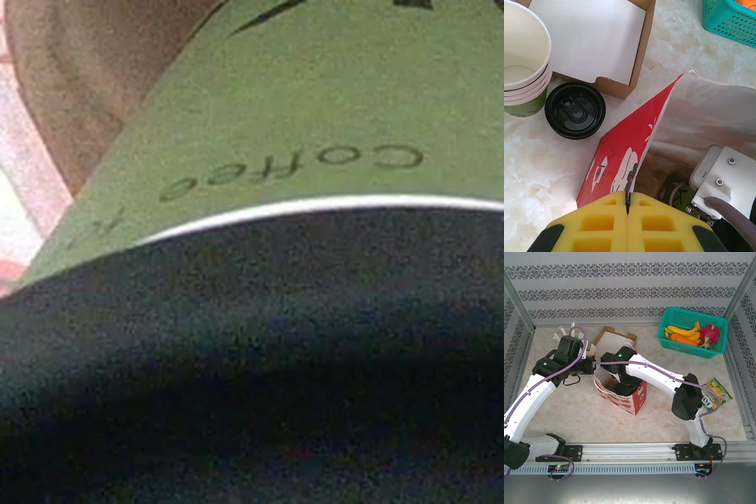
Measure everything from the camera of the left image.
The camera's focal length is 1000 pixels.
Measured from the camera, the takeout coffee at pixel (368, 130) is 2.8 inches away.
Checking point (66, 123) against point (454, 421), the one with less depth is point (454, 421).
Out of point (208, 365) and point (196, 59), the one further from the camera is point (196, 59).
The distance from the camera to point (193, 211) is 2.6 inches.
Comparing how far point (492, 31) and point (127, 277) are from the camera, the farther is point (492, 31).
